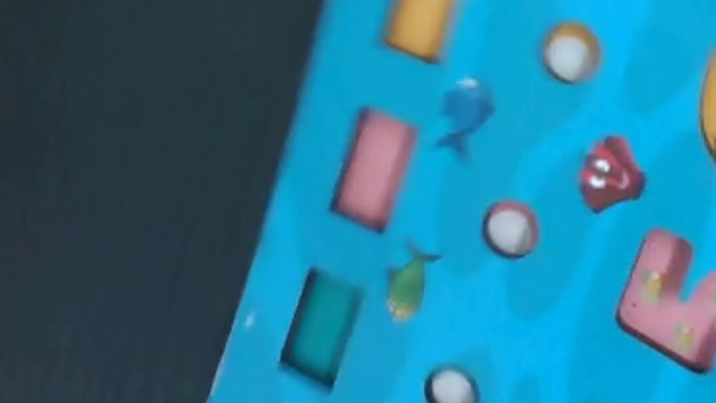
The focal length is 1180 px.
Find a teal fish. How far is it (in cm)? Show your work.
Position in the image: (407, 281)
Endpoints: (393, 319), (419, 249)
Size in the image = √((419 − 393)² + (319 − 249)²) = 75 px
True size ≈ 1.7 cm
Depth = focal length × true size / size in the image = 1180 × 1.7 / 75 = 26.7 cm
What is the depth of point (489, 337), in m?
0.249
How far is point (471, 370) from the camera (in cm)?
25.1
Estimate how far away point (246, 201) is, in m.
0.276
